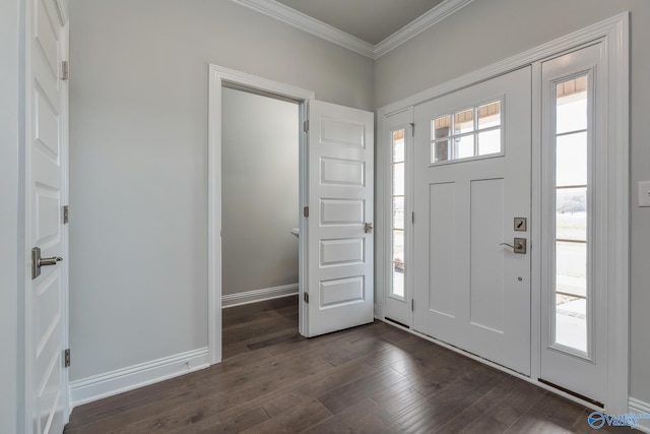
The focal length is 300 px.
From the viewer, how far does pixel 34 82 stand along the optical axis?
1063 millimetres

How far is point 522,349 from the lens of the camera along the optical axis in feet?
6.67

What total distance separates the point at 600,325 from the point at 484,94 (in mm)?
1677

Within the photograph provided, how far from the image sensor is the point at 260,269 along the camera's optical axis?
3879 millimetres

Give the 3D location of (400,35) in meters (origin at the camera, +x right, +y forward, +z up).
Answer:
(0.73, 2.86, 1.74)

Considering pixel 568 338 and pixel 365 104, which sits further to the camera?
pixel 365 104

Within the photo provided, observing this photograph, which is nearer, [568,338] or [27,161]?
[27,161]

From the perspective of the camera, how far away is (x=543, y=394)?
73.0 inches

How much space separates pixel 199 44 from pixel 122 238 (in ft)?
4.87

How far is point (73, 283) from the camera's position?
178cm

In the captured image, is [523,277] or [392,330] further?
[392,330]

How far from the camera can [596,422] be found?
161cm

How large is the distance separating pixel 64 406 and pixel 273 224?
2.69 metres

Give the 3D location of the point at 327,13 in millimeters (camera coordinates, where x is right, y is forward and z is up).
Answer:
(22, 2619, 1784)

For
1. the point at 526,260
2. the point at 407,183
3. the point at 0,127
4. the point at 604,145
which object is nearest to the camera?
the point at 0,127

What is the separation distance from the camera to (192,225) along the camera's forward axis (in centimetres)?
217

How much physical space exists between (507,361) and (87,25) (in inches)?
138

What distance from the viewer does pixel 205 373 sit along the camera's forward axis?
212 cm

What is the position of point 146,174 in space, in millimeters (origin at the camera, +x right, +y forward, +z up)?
(-1194, 1997, 286)

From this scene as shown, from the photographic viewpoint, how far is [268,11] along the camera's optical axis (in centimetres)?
249

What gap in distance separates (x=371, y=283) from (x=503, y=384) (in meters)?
1.36

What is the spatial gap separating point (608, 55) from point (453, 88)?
0.94 metres

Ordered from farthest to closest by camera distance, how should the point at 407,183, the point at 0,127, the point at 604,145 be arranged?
1. the point at 407,183
2. the point at 604,145
3. the point at 0,127
